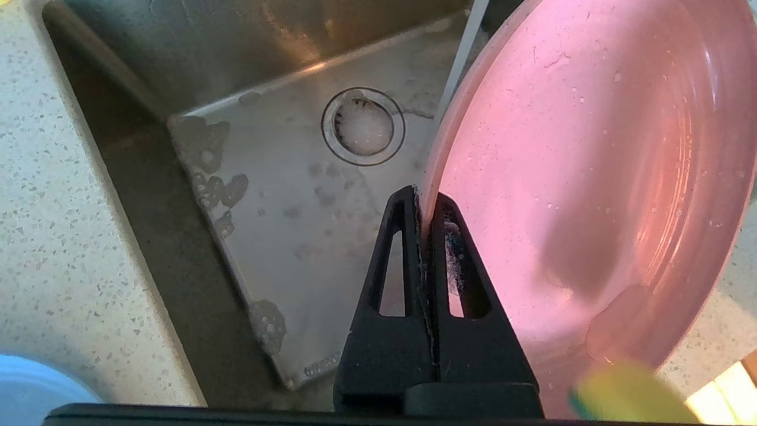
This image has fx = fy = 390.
**Question:** The round drain width?
[A] 117 millimetres [B] 82 millimetres
**Answer:** A

**Question:** Guess how far the round drain is from the lens.
[A] 4391 millimetres [B] 1092 millimetres [C] 2190 millimetres [D] 545 millimetres
**Answer:** D

